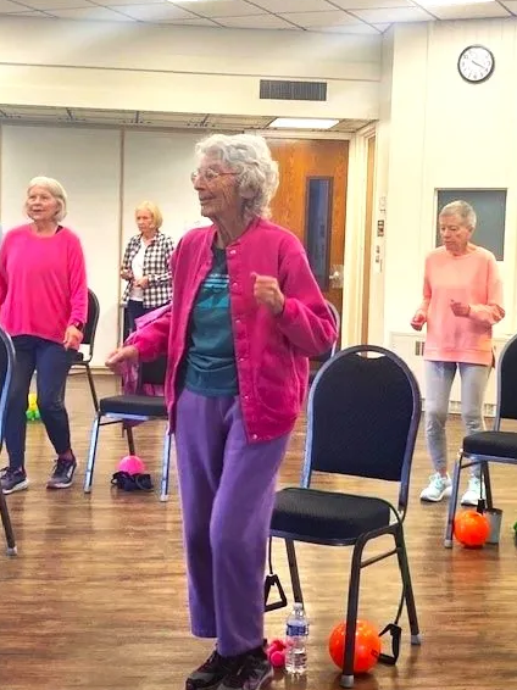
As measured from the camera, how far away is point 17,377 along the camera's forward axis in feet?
16.2

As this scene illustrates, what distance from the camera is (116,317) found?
1045 centimetres

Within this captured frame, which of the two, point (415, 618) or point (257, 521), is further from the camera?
point (415, 618)

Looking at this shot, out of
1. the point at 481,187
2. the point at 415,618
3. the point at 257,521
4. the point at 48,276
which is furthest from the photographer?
the point at 481,187

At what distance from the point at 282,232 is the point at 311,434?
851 mm

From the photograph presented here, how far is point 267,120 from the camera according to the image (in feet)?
30.9

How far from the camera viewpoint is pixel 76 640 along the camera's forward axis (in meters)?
3.22

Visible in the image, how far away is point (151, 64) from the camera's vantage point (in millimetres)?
8731

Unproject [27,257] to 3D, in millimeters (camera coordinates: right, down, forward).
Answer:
(-1093, -413, 4964)

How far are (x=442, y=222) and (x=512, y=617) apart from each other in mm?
2219

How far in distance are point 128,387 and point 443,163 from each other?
4.10m

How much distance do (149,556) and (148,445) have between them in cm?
240

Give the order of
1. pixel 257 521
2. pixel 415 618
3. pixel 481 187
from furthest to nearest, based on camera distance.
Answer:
pixel 481 187 → pixel 415 618 → pixel 257 521

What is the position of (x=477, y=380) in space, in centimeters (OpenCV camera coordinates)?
(106, 17, 508)

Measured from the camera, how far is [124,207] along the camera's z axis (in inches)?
408

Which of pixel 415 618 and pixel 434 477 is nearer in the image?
pixel 415 618

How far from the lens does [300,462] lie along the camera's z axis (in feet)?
20.1

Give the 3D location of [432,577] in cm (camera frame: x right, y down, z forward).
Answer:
(66, 88, 401)

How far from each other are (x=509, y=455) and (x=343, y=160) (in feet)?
20.0

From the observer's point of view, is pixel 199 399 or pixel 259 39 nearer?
pixel 199 399

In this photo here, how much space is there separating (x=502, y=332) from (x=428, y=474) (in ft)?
8.63

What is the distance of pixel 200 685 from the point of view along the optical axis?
2.85 m

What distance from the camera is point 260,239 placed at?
8.91 ft
